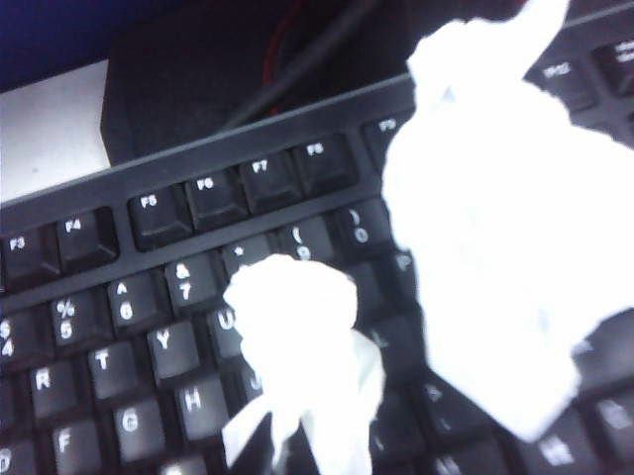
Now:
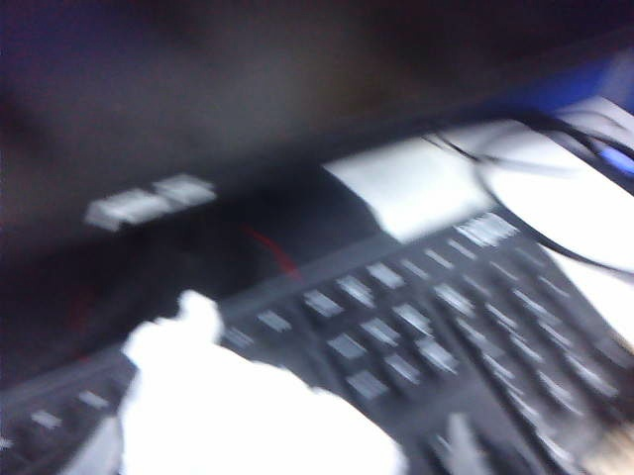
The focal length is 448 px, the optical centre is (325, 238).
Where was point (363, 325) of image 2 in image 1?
out of view
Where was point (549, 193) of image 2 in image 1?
out of view
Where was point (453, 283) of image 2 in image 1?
out of view
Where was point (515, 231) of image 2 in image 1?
out of view
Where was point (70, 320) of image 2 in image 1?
[261, 70]
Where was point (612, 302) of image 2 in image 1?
out of view
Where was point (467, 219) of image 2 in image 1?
out of view
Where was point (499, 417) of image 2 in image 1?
out of view
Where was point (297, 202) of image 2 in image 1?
out of view
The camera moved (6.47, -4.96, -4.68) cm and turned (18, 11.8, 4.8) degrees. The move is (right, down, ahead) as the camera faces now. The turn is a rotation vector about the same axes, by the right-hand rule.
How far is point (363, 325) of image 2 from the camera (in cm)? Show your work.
In image 1: out of view, so can't triangulate
Depth: about 21.1 cm
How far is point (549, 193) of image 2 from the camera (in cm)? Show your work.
In image 1: out of view, so can't triangulate
Depth: about 31.6 cm
